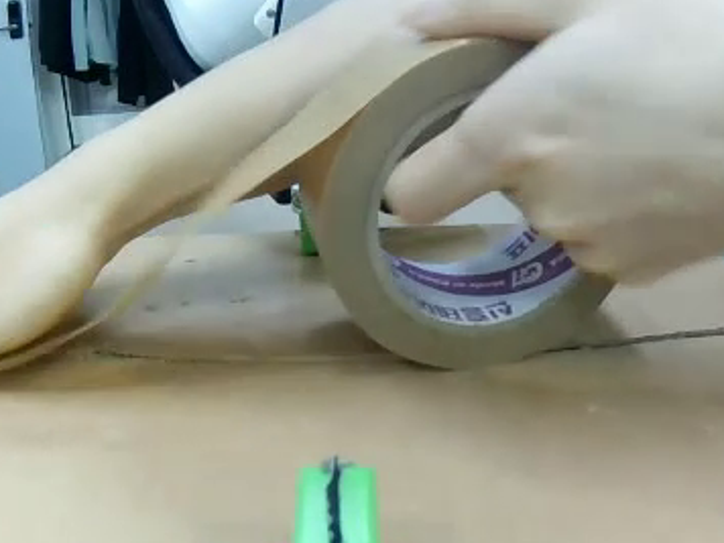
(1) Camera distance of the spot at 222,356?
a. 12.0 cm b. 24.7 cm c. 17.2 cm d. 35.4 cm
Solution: b
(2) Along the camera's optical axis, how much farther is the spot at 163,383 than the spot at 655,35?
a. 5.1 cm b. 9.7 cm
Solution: a
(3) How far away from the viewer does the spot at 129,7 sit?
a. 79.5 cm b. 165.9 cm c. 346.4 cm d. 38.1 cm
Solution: c
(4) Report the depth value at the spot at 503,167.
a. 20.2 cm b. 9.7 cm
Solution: a
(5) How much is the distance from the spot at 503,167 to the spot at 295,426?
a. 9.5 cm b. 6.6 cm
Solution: a
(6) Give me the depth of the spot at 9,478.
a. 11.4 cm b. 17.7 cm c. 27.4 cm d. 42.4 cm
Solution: b
